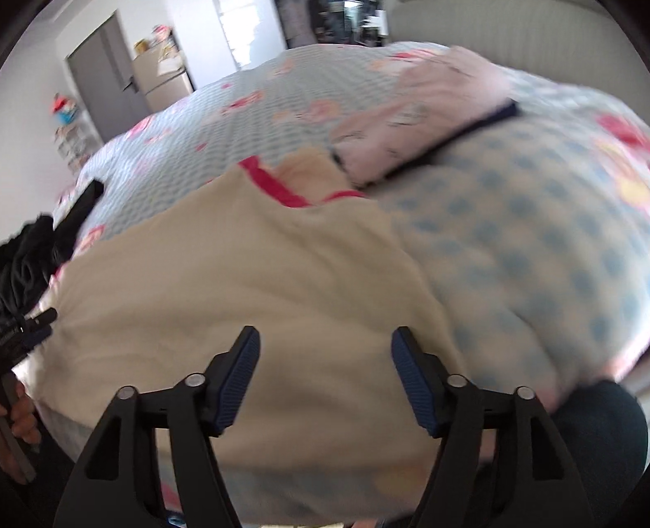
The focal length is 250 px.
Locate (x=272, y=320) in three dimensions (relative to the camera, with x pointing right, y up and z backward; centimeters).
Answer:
(-3.0, -3.3, -14.3)

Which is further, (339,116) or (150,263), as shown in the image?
(339,116)

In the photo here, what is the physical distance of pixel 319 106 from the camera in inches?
17.46

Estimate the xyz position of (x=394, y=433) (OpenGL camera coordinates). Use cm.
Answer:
(3.3, -8.1, -9.8)

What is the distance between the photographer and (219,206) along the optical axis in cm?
21.3

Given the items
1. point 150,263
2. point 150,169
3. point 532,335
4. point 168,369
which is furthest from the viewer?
point 150,169

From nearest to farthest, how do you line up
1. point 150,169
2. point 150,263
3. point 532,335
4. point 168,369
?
point 532,335, point 168,369, point 150,263, point 150,169

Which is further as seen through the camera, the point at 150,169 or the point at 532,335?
the point at 150,169

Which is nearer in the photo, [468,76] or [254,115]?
[468,76]

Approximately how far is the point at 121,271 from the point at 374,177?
0.275 m

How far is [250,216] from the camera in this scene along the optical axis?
193 millimetres

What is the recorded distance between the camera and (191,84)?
152.4 cm

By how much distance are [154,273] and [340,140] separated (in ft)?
0.708

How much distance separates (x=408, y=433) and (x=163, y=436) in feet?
0.494

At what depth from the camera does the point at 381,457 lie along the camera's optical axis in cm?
9.4

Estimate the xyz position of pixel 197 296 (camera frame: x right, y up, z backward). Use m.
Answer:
(-0.091, -0.023, -0.164)

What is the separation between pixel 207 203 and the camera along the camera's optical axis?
21.9 centimetres

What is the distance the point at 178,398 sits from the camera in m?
0.062

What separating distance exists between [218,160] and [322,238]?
0.312 m

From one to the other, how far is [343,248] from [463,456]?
0.127 m

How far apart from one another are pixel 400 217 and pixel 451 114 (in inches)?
4.33

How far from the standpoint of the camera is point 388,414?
0.103 metres

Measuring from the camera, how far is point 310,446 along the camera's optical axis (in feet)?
0.336
